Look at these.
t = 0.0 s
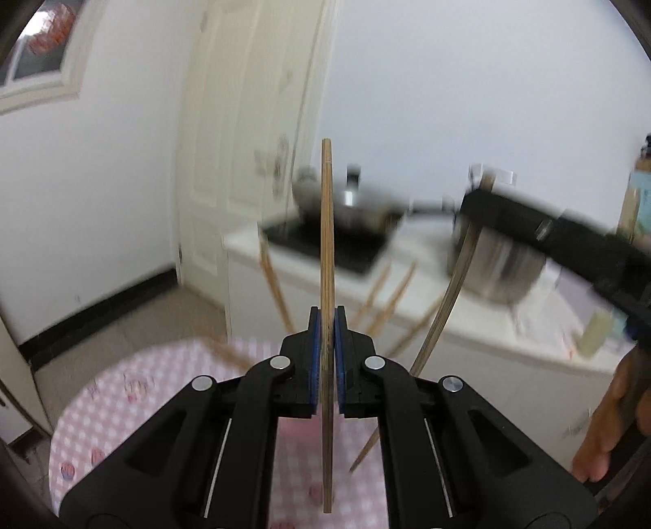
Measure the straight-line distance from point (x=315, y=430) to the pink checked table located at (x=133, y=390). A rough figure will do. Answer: 10 in
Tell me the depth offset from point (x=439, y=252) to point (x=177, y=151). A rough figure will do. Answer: 19 in
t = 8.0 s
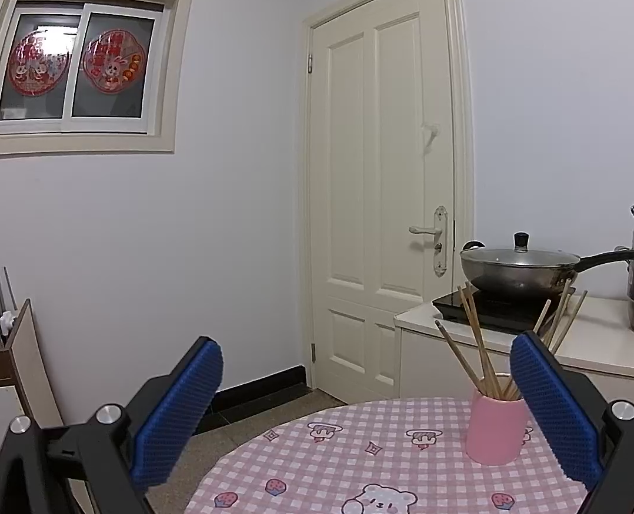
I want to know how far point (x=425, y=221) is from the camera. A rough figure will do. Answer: 52 in
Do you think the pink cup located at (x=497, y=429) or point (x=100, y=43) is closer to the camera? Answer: the pink cup located at (x=497, y=429)
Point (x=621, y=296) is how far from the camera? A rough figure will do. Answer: 31 in
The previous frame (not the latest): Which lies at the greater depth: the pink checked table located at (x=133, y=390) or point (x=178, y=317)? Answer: point (x=178, y=317)
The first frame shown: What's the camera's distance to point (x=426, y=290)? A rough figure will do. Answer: 20 in
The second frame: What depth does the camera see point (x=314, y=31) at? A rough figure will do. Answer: 66 in
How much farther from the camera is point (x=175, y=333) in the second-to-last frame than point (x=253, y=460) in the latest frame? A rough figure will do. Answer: 28 in
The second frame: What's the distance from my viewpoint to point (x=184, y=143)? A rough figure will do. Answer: 59 in
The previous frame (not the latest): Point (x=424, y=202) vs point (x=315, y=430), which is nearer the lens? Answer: point (x=315, y=430)
